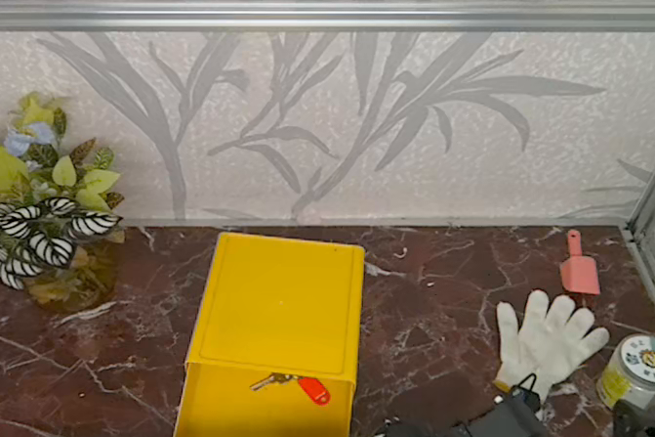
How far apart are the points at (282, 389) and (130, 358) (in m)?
0.309
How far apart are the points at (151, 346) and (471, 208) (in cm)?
60.3
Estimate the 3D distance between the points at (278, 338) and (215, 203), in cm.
48.5
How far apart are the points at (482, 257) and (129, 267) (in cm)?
58.4
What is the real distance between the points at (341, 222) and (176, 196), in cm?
28.7
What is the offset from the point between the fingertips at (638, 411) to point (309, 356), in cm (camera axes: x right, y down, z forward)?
-29.8, -3.8, 13.0
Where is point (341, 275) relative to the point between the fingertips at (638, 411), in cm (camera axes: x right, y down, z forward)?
-25.5, -12.9, 20.7
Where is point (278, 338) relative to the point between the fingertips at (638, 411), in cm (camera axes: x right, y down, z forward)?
-33.2, -5.7, 14.2
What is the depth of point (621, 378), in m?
0.965
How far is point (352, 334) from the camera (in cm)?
81.8
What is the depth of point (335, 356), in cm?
79.4
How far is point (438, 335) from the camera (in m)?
1.087
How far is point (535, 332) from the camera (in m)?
1.085
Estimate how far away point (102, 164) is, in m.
1.005
